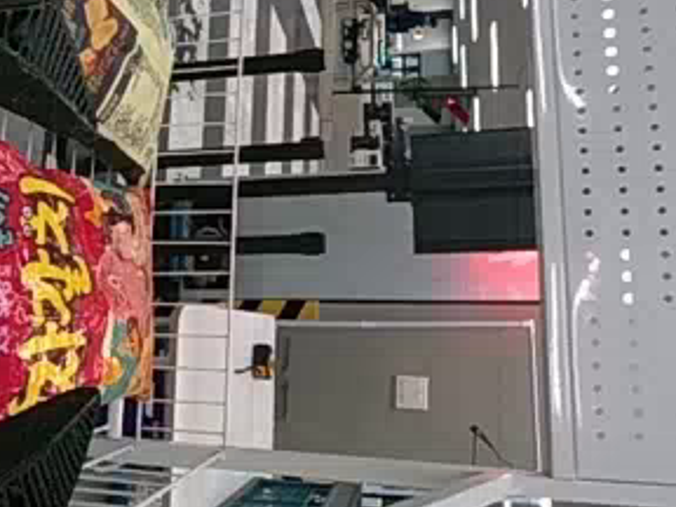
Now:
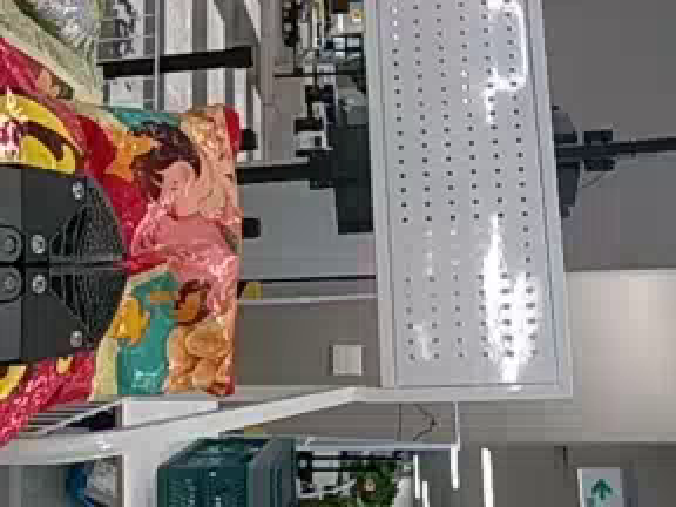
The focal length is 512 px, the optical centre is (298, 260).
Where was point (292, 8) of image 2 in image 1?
[352, 25]
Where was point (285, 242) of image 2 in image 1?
[350, 260]
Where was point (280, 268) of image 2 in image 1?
[341, 288]
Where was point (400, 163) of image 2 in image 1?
[582, 153]
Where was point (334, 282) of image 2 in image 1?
[399, 306]
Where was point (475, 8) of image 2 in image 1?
out of view
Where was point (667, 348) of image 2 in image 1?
out of view
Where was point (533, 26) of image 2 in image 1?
out of view
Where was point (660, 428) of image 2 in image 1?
out of view
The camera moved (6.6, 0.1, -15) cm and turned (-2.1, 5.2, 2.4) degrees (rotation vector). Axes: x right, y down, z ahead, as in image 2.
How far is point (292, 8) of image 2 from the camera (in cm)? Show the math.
Same point in image 1: (352, 25)
Lens distortion: small
Corrected for the turn = (352, 25) rotated by (2.1, -5.2, -2.4) degrees = (295, 2)
Parallax in y = 2 - 8 = -6 px, too small to triangulate
Depth: about 757.9 cm
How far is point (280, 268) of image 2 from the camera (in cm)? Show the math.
Same point in image 1: (341, 288)
Lens distortion: small
Corrected for the turn = (341, 288) rotated by (2.1, -5.2, -2.4) degrees = (295, 268)
Parallax in x = 295 - 280 = 15 px
Pixels from centre = 295 - 298 = -3 px
Depth = (focal length * move right - pixels from centre * move ahead) / parallax = (512 * 6.6 - (-3) * (-15)) / 15 = (3379.2 - 45) / 15 = 3334.2 / 15 = 222.3 cm
